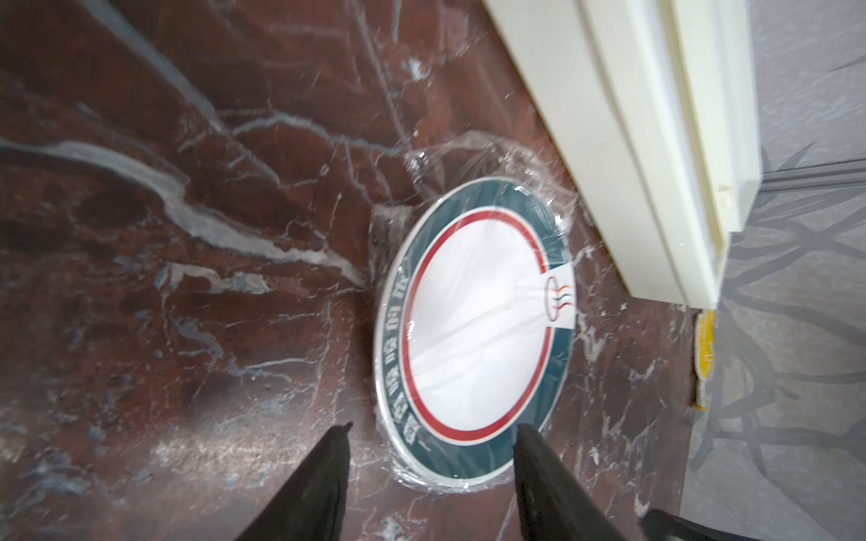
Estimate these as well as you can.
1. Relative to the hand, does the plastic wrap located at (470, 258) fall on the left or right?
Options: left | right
right
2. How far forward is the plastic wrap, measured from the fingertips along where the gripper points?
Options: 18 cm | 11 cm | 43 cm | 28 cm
11 cm
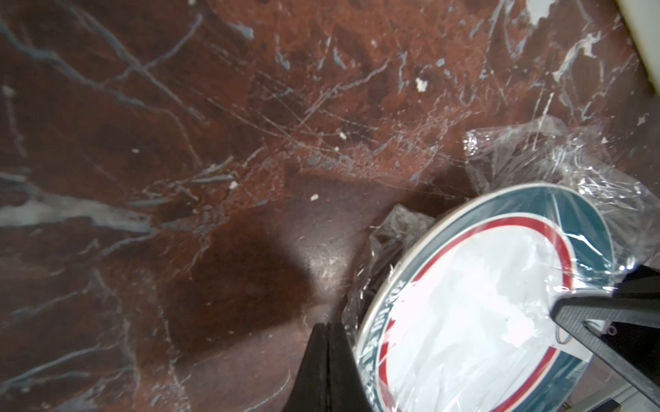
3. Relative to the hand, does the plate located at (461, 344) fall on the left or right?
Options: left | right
right
